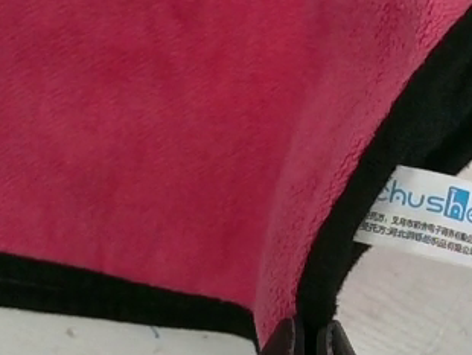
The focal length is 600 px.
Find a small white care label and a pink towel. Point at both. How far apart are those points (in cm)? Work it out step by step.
Small white care label: pixel (428, 214), depth ≈ 16.6 cm
Pink towel: pixel (137, 104), depth ≈ 20.6 cm
Difference in the image plane ≈ 10.1 cm
Depth difference = 20.6 − 16.6 = 4.0 cm
Total distance = √(difference in the image plane² + depth difference²) = √(10.1² + 4.0²) = 10.9 cm
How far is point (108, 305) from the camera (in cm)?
22.5
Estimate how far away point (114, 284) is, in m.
0.222
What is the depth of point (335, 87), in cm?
17.9
